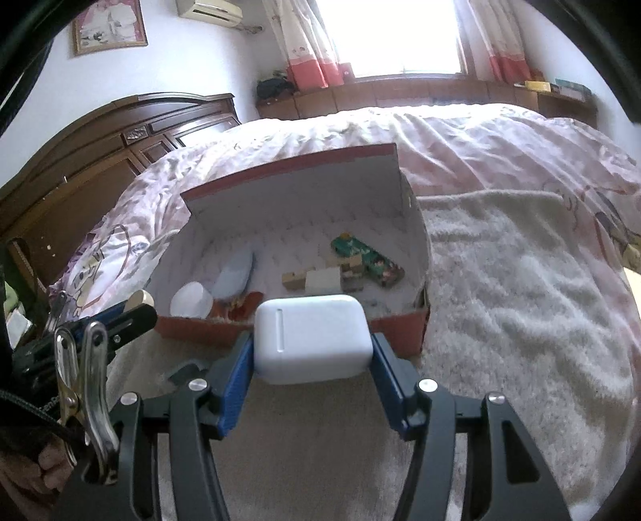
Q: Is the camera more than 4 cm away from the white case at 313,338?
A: yes
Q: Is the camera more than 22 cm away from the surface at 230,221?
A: yes
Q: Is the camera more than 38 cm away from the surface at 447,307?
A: no
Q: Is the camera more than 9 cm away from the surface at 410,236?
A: yes
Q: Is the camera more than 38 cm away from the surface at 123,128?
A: yes
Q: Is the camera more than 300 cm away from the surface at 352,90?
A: no
